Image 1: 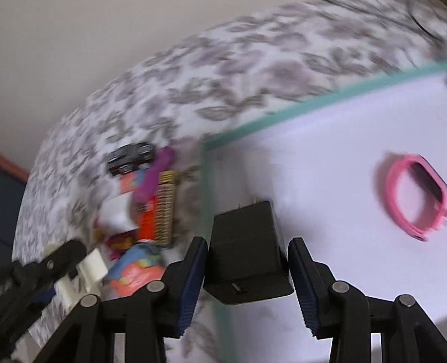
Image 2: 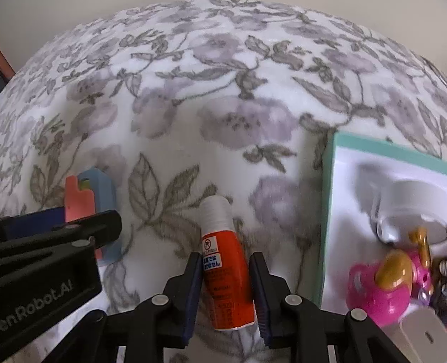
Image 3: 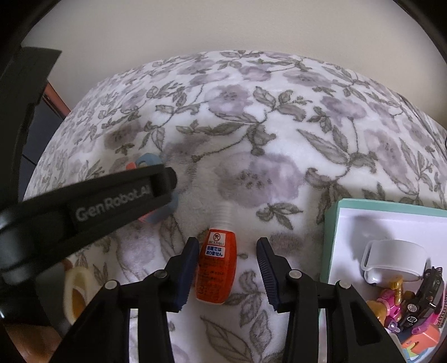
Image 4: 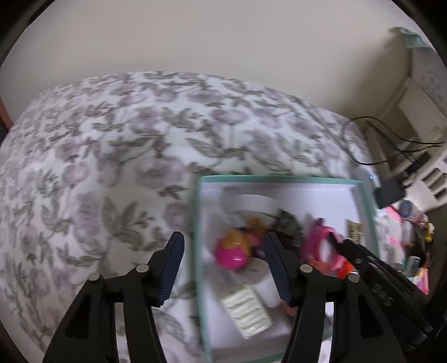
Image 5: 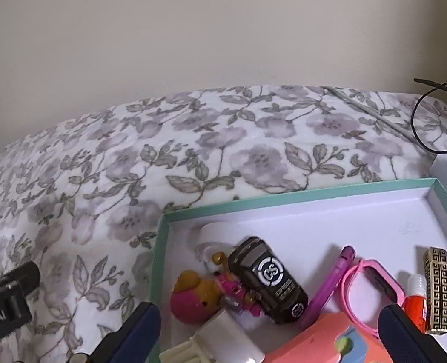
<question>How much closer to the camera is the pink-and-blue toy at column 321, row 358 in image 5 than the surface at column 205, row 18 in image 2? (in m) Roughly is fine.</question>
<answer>0.14</answer>
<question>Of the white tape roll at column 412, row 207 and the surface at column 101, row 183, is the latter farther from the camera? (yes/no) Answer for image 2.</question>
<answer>Yes.</answer>
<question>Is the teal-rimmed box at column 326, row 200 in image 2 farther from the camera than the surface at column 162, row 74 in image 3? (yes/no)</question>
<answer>No.</answer>
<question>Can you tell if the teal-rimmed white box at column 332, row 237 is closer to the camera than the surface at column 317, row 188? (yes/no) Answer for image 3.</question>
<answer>Yes.</answer>
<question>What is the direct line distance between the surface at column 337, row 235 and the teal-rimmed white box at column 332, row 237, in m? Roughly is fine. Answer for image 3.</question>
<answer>0.03</answer>
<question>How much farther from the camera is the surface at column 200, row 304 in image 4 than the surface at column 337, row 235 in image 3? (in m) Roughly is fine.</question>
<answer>0.03</answer>
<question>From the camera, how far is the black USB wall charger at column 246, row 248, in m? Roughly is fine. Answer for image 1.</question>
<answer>0.11</answer>
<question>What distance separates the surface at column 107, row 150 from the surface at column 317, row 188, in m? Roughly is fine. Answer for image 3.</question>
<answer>0.28</answer>
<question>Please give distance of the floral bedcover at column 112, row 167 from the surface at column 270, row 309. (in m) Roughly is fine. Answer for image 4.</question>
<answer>0.29</answer>
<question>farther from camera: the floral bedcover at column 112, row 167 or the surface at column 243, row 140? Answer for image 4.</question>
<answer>surface at column 243, row 140</answer>
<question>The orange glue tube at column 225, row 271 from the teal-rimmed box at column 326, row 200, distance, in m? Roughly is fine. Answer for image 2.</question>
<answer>0.07</answer>
